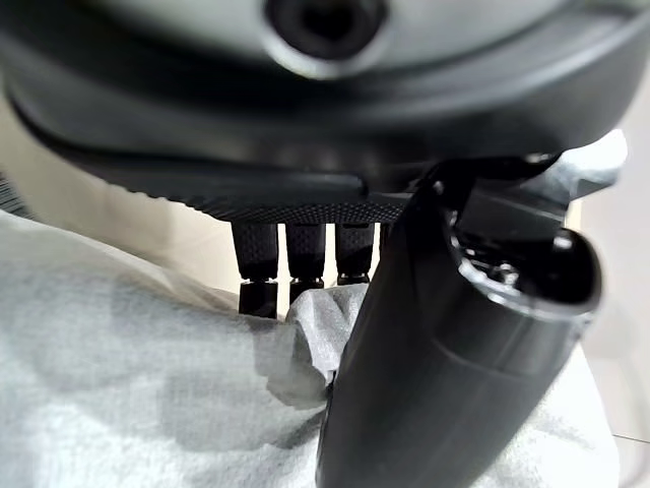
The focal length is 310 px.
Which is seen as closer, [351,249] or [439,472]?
[439,472]

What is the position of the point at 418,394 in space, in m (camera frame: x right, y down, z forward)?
(0.019, 0.033, 0.074)

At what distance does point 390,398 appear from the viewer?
8.0 centimetres

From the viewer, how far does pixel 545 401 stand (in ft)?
0.389

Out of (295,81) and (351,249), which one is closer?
(295,81)

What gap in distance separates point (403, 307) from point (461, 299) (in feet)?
0.052

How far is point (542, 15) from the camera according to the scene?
0.044 metres

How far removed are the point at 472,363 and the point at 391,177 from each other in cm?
4.4

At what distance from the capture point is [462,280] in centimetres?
6.1

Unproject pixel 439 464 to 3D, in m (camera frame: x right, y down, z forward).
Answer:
(0.027, 0.056, 0.083)

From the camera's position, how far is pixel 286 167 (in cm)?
6.5

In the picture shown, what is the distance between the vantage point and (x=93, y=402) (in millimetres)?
103

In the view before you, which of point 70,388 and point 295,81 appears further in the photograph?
point 70,388

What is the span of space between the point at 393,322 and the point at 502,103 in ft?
0.169

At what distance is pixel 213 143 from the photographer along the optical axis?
0.059 m

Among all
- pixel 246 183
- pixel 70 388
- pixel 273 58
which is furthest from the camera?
pixel 70 388

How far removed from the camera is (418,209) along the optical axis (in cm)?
7.1

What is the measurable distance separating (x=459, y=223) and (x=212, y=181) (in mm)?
56

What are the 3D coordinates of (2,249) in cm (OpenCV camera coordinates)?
(-12.4, -0.2, 11.1)

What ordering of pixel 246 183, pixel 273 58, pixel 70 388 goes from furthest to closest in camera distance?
pixel 70 388
pixel 246 183
pixel 273 58

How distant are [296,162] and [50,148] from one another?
0.169 feet

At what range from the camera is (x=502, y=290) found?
59 millimetres
